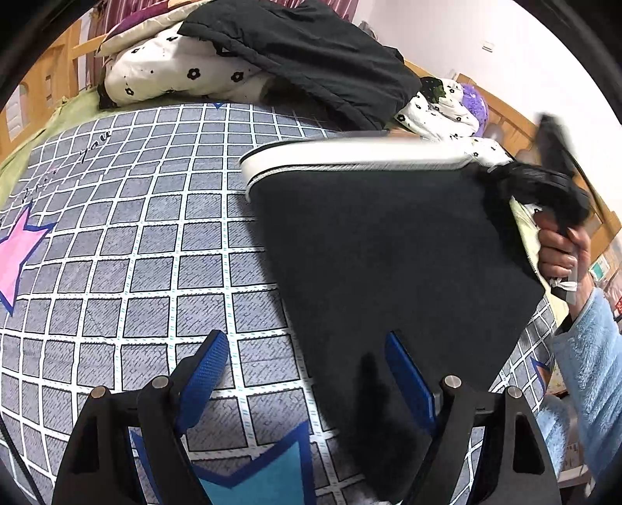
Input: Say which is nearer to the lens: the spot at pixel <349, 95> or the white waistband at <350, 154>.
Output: white waistband at <350, 154>
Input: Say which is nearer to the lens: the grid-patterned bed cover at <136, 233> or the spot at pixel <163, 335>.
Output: spot at pixel <163, 335>
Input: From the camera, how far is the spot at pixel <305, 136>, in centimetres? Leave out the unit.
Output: 35.8
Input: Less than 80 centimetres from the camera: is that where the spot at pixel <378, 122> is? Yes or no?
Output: yes
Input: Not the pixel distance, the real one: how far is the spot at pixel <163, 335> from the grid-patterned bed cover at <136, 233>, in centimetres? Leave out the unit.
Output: 10.5
